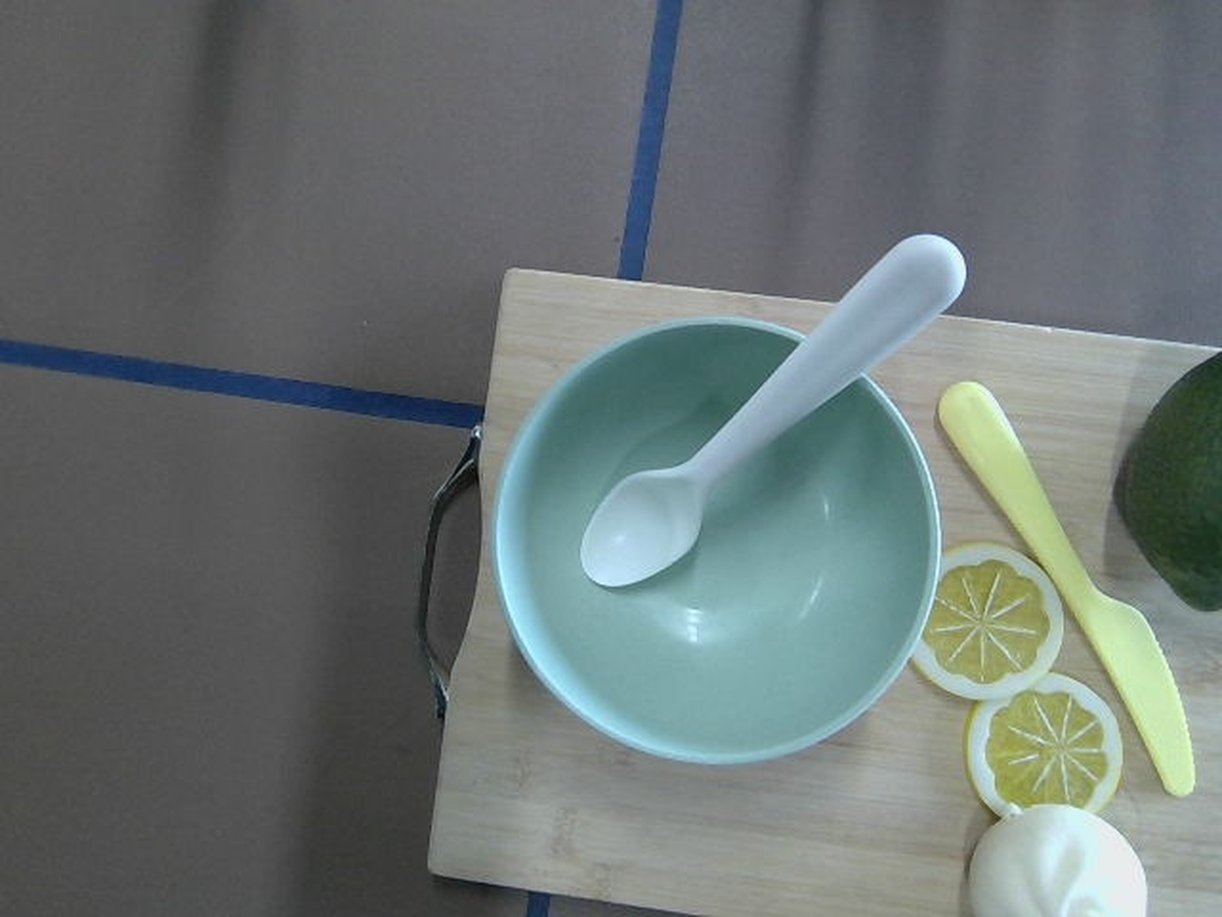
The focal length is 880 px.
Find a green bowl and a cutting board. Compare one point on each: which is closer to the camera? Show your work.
Green bowl: at (745, 654), depth ≈ 30.4 cm
Cutting board: at (863, 822), depth ≈ 33.5 cm
Compare the depths: 30.4 < 33.5
Closer to the camera: green bowl
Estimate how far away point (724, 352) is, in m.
0.285
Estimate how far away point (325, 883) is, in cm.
36.0
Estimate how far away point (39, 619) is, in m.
0.370
